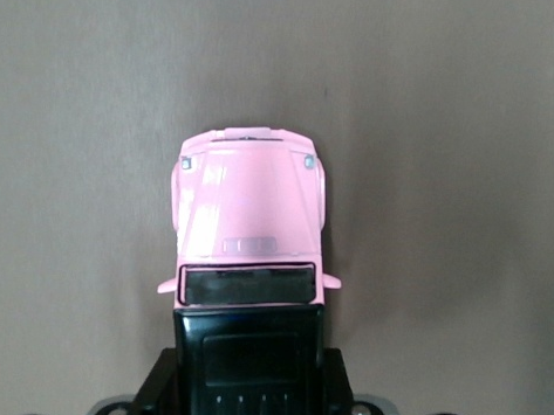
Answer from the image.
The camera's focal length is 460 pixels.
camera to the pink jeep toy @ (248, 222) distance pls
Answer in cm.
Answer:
14.2 cm
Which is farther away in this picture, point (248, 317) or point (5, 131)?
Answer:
point (5, 131)
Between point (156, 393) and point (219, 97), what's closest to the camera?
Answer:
point (156, 393)
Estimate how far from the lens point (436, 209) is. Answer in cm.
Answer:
17.9 cm
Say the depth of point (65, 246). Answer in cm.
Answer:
17.5 cm
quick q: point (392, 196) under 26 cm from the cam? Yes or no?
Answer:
yes
